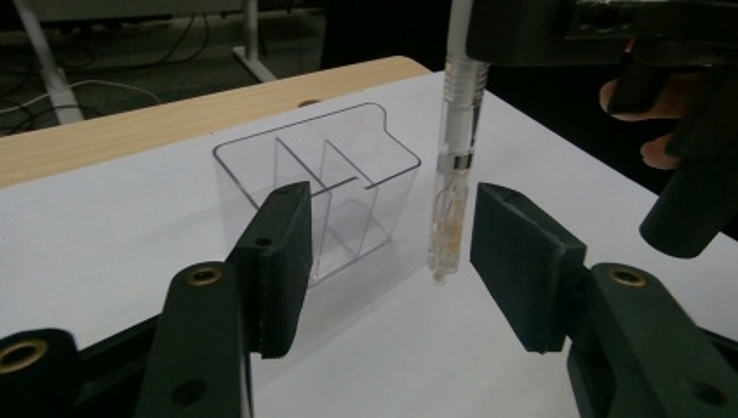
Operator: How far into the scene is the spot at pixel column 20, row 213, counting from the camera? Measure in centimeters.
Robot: Close to 28.1 cm.
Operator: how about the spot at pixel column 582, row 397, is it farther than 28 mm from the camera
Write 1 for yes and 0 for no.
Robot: 1
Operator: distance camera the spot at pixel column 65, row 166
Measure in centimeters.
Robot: 34.7 cm, roughly.
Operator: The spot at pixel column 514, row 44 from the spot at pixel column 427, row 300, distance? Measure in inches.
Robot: The distance is about 9.2 in.
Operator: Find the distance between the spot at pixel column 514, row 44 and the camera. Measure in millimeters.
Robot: Around 93 mm.
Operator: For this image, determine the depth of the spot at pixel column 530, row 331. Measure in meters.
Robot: Approximately 0.082 m.
